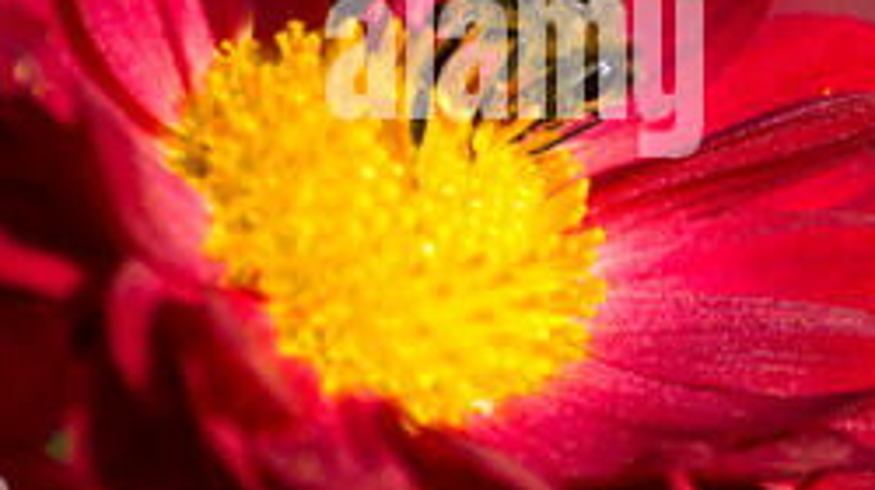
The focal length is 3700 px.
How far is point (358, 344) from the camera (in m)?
0.149
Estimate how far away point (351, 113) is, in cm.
15.6
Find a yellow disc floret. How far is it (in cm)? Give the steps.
Location: (390, 236)
Edges: (187, 103), (579, 358)
Size in pixels = √((579 - 187)² + (358 - 103)²) = 468 px
Actual size ≈ 1.9 cm
Distance = focal length · actual size / size in pixels = 3700 · 1.9 / 468 = 15.0 cm
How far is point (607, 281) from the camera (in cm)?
16.2
